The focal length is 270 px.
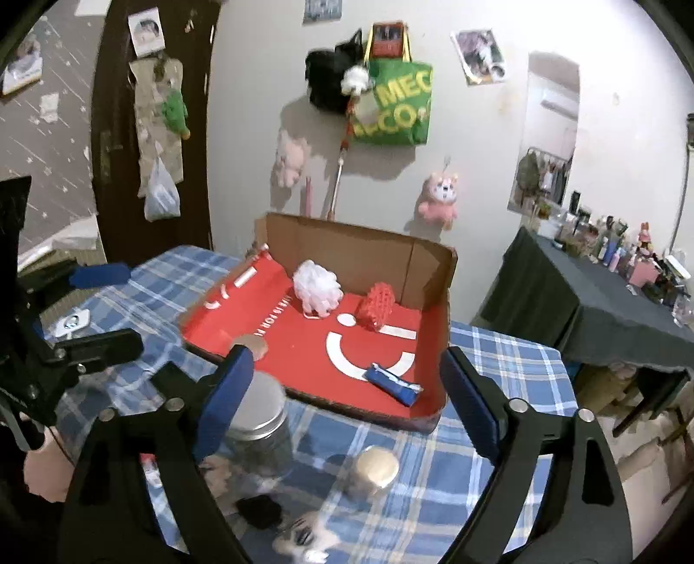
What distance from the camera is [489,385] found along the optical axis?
78 mm

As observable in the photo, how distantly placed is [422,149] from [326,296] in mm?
981

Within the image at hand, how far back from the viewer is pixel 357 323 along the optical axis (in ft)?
1.482

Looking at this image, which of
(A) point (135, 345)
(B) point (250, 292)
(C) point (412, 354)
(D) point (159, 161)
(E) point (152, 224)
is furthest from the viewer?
(E) point (152, 224)

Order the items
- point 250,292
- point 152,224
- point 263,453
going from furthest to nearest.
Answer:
point 152,224 > point 250,292 > point 263,453

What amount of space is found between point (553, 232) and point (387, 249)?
101.4cm

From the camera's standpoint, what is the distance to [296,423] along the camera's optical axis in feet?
0.916

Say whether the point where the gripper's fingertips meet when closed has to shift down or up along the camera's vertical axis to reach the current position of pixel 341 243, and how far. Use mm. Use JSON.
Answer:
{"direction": "up", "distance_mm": 97}

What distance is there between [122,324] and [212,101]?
154.7 cm

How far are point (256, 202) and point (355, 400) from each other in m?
1.443

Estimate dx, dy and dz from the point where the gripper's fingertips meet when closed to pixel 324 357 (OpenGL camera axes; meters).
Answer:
(-0.030, -0.081, -0.247)

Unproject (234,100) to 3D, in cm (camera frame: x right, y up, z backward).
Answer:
(-65.1, 103.6, -123.1)

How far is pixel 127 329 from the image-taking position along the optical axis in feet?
0.330

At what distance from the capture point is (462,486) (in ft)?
0.690

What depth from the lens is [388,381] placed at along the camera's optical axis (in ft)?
1.085

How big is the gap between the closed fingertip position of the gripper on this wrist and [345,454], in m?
0.203

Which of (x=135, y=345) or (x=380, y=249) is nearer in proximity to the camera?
(x=135, y=345)

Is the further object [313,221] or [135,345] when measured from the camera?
[313,221]

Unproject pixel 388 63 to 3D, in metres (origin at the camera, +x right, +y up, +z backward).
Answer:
(0.173, 0.831, -0.793)

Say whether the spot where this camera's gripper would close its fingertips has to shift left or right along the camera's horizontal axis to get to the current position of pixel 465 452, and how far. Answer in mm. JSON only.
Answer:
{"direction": "right", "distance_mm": 145}

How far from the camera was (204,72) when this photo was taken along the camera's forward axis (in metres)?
1.118

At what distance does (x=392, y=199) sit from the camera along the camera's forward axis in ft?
4.115

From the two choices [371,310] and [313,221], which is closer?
[371,310]

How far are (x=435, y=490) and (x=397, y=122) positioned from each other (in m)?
1.084

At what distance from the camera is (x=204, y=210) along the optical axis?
160.4 centimetres

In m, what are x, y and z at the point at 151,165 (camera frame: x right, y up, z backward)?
(-0.995, 0.575, -1.024)

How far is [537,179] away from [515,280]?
49.5cm
